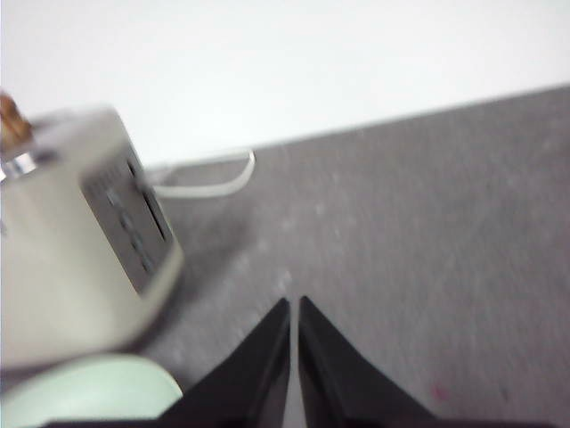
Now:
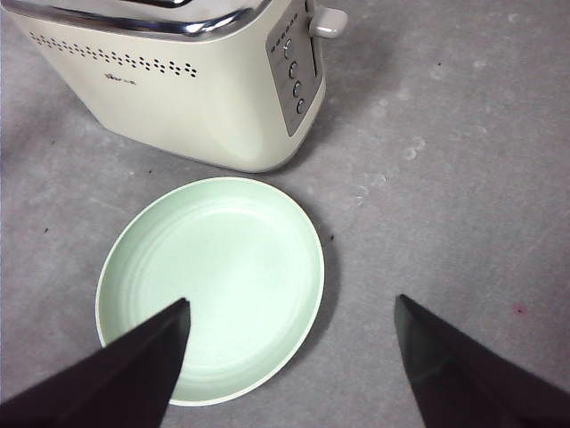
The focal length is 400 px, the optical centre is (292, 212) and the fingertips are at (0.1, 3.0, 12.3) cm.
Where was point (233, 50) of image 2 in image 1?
[46, 194]
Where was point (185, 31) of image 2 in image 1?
out of view
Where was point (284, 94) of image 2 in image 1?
[119, 242]
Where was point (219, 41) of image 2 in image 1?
[28, 186]
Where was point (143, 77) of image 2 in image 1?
out of view
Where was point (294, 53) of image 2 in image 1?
[123, 204]
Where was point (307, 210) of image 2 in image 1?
[174, 375]
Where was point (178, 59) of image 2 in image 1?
out of view
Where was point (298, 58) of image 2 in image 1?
[131, 211]
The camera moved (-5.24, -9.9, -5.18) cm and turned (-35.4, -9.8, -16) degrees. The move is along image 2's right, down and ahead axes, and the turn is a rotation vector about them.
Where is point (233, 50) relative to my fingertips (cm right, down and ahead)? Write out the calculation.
In image 1: (46, 194)
Lens distortion: small
Without the rotation = (46, 194) rotated by (35.4, 9.8, 16) degrees = (130, -163)
Shift in y = -163 - 50 = -213 px
Pixels from centre = -163 - 212 = -375 px
Depth = (focal length * move down - pixels from centre * move ahead) / shift = (400 * (-9.9) - (-375) * (-5.18)) / (-213) = (-3960 - 1942.5) / (-213) = -5902.5 / (-213) = 27.7 cm
Right of the camera = (x - centre x) * depth / focal length = (233 - 292) * 27.7 / 400 = -4.1 cm
Down from the camera = (y - centre y) * depth / focal length = (50 - 212) * 27.7 / 400 = -11.2 cm
Offset = (right, down, depth) - fingertips = (-4.1, -11.2, 27.7) - (0.1, 3.0, 12.3) = (-4.2, -14.2, 15.4) cm
Is that point where the fingertips would close? no
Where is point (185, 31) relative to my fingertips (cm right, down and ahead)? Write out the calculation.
In image 1: out of view, so can't triangulate
Depth by eye: about 26.1 cm
Right of the camera = (x - centre x) * depth / focal length = (185 - 292) * 26.1 / 400 = -7.0 cm
Down from the camera = (y - centre y) * depth / focal length = (31 - 212) * 26.1 / 400 = -11.8 cm
Offset = (right, down, depth) - fingertips = (-7.0, -11.8, 26.1) - (0.1, 3.0, 12.3) = (-7.1, -14.8, 13.8) cm
Is that point where the fingertips would close? no
